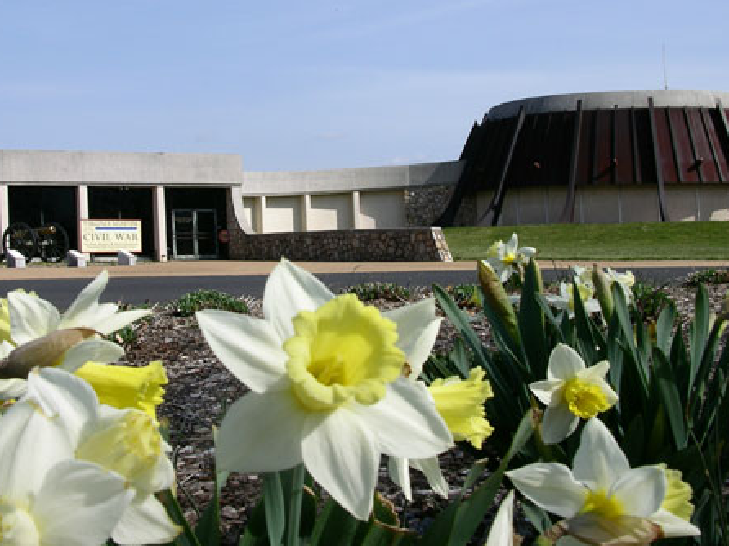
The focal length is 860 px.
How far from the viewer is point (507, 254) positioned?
4.61 metres

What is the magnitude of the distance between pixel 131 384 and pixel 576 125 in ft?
105

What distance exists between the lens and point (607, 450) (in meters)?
1.26

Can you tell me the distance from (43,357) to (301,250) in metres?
27.0

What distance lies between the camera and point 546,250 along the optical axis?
24569mm

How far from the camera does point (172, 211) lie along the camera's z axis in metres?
33.9

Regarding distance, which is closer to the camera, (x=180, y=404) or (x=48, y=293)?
(x=180, y=404)

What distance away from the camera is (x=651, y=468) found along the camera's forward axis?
1.18 metres

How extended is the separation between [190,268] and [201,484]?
20566 mm

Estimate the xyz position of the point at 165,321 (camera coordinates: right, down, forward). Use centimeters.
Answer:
(-194, 47, 840)

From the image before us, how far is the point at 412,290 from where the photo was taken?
1143 cm

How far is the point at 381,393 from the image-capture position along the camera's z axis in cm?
90

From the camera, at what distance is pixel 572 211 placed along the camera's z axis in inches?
1253

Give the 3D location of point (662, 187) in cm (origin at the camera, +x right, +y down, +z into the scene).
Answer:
(1068, -308, 3091)

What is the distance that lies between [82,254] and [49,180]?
10.6 feet

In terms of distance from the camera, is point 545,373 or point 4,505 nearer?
point 4,505

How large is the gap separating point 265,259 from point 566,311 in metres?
27.4

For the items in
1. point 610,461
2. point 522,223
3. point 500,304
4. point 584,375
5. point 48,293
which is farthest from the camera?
point 522,223

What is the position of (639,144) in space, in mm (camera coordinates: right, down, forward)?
(9949, -4640, 31118)

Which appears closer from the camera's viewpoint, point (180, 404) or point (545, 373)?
point (545, 373)

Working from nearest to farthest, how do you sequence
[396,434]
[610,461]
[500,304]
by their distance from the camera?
[396,434], [610,461], [500,304]

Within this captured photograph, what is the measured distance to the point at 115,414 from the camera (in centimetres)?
91

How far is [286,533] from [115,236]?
1224 inches
